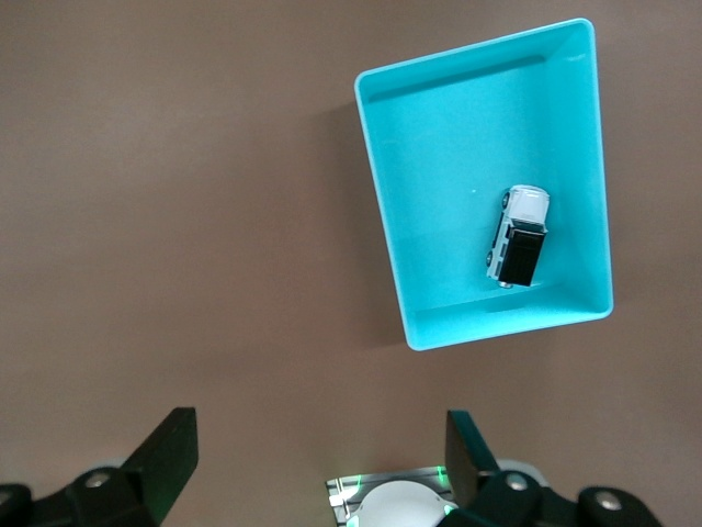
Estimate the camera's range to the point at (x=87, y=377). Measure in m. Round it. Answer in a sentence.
The estimated depth of the point at (x=87, y=377) from the camera is 0.67 m.
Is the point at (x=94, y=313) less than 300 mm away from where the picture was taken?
No.
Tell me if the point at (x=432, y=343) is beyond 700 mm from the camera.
No.
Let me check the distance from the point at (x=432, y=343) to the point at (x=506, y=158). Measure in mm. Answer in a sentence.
The direct distance between the point at (x=432, y=343) and the point at (x=506, y=158) works out to 254 mm.
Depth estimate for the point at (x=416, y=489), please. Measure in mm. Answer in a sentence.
Relative to the camera, the point at (x=416, y=489) sits at a depth of 662 mm.
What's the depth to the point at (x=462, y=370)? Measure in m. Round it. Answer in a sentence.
The depth of the point at (x=462, y=370) is 0.62 m.
